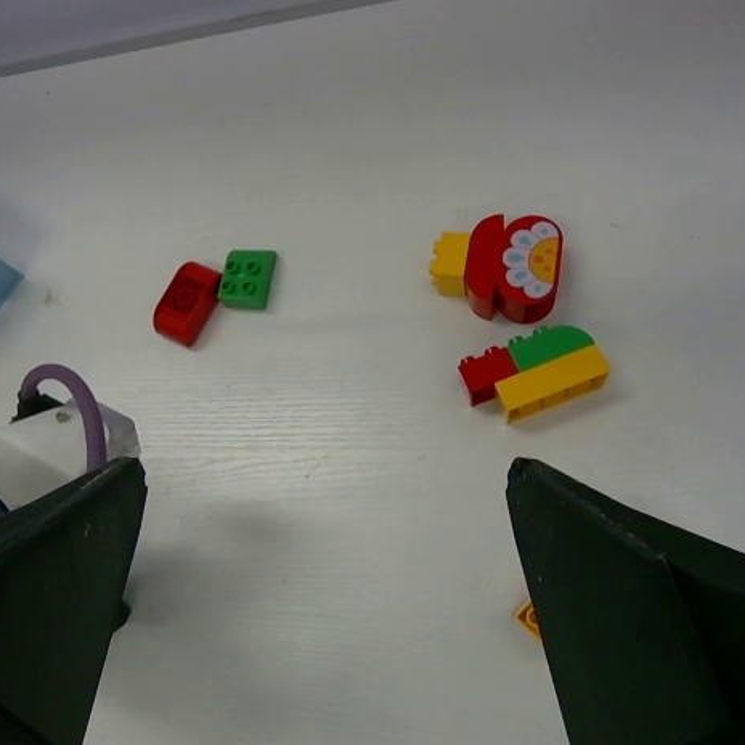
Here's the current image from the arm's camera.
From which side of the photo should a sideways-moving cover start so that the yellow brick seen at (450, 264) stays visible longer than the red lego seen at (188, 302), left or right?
left
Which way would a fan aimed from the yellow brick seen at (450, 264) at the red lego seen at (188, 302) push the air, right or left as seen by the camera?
left
